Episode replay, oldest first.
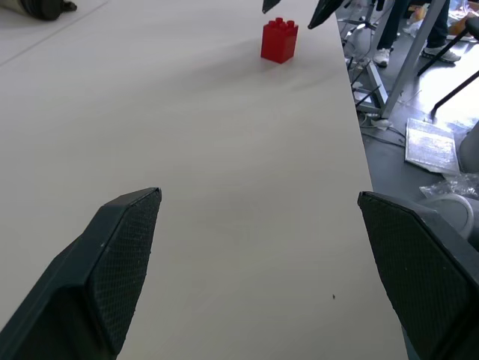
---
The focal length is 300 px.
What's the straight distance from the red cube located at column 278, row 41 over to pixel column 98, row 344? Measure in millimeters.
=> 356 millimetres
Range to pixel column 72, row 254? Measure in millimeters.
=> 61 millimetres
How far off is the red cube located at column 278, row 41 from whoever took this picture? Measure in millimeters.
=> 347 millimetres
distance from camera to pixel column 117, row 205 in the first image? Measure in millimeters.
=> 77 millimetres
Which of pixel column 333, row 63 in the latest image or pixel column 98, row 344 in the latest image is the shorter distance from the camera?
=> pixel column 98, row 344 in the latest image
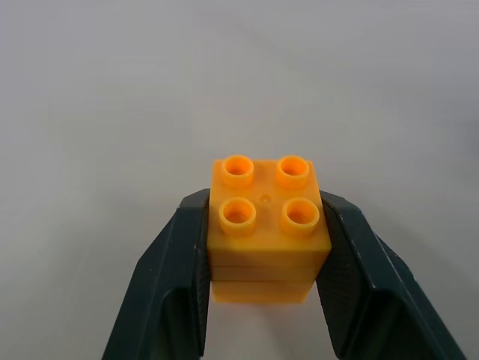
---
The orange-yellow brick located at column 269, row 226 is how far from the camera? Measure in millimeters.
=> 77 millimetres
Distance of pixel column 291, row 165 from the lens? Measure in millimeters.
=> 88 millimetres
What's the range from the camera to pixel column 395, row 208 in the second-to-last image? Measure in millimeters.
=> 81 millimetres
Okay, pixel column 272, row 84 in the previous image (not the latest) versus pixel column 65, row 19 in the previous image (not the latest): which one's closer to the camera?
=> pixel column 272, row 84 in the previous image (not the latest)
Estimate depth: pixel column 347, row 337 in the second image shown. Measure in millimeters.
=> 66 millimetres
